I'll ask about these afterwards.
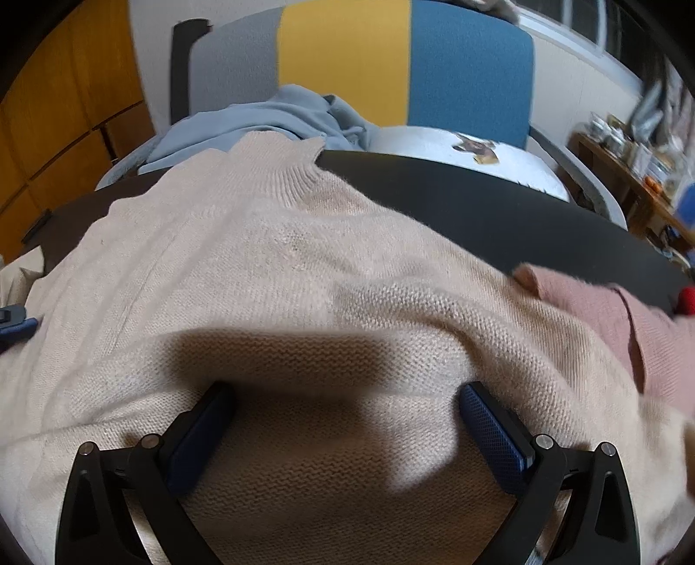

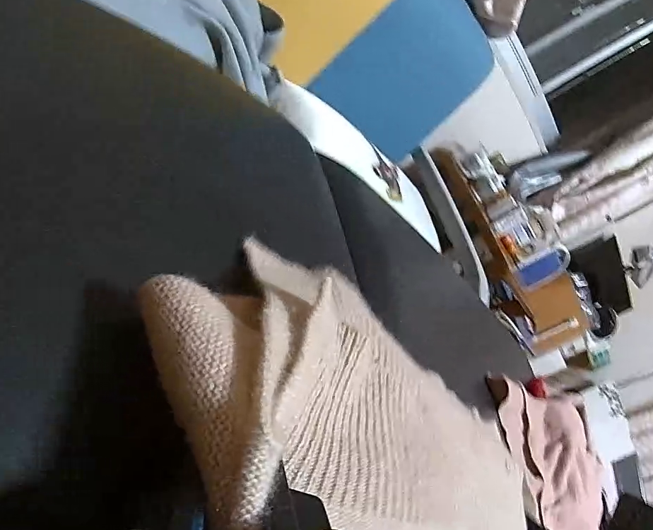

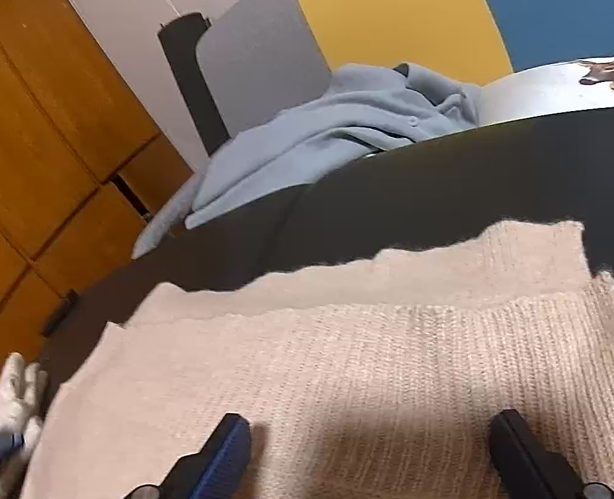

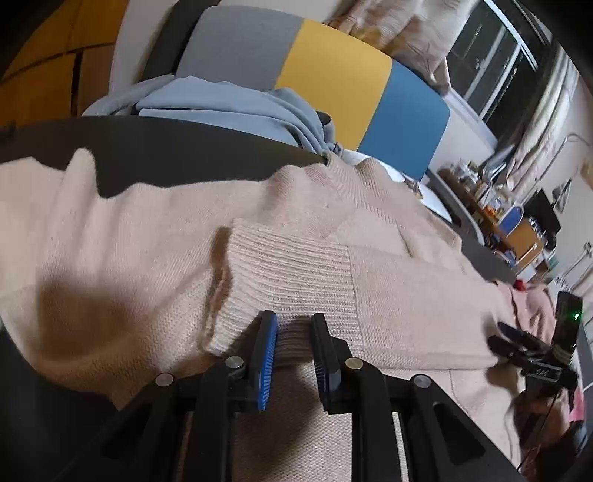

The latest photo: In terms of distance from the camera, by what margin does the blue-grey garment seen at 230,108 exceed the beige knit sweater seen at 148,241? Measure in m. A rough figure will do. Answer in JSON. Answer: {"result_m": 0.35}
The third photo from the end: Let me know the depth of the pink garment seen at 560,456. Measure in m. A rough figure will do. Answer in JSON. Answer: {"result_m": 0.60}
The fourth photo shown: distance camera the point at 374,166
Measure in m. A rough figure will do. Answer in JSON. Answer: {"result_m": 0.34}
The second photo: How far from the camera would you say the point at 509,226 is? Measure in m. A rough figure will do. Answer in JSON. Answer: {"result_m": 1.50}
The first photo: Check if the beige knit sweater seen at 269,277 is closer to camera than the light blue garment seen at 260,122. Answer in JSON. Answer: {"result": true}
